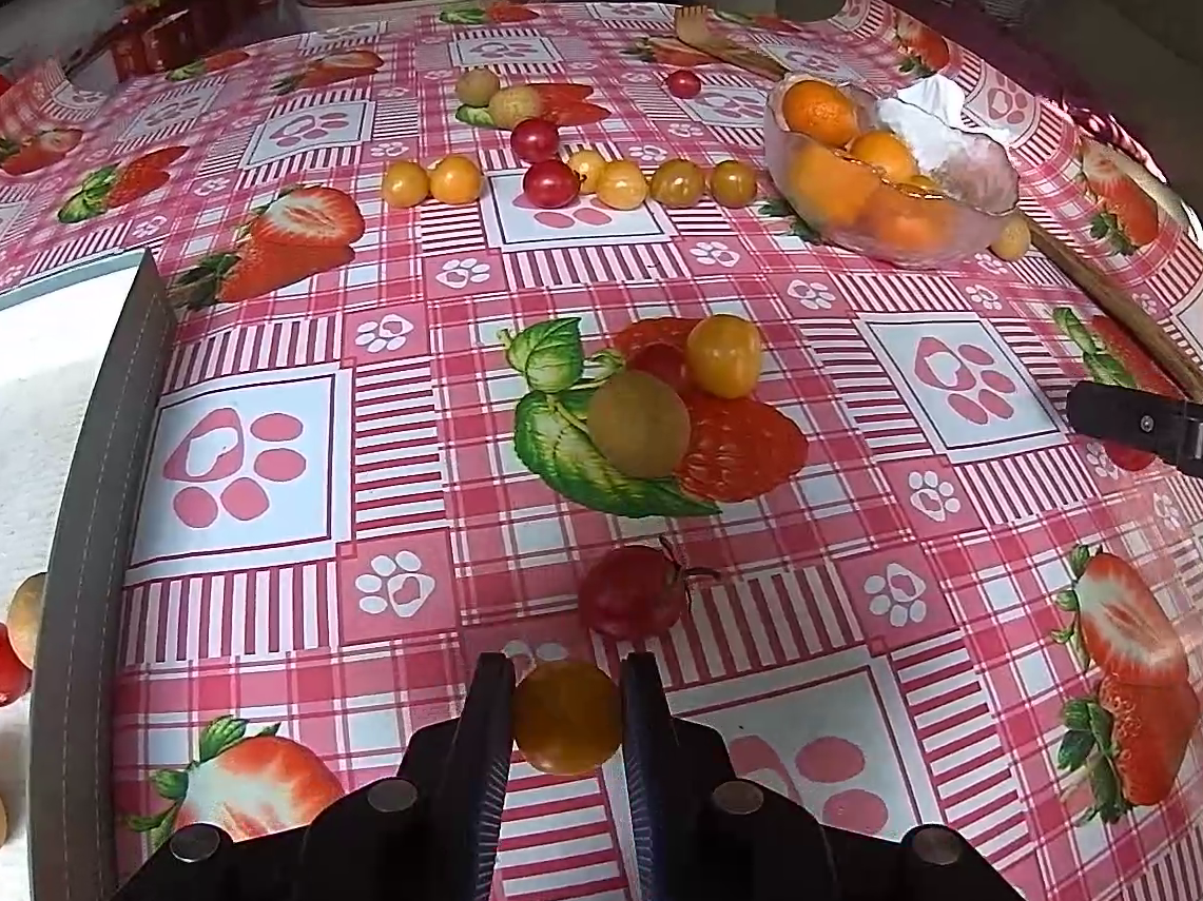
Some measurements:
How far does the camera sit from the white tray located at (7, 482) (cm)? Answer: 16.2 centimeters
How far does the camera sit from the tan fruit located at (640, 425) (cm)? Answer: 16.0 centimeters
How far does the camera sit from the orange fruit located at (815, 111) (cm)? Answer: 23.4 centimeters
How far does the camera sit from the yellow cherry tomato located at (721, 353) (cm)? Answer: 18.1 centimeters
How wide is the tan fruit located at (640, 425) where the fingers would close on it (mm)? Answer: 28 millimeters
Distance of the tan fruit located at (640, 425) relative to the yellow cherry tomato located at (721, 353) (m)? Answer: 0.041 meters
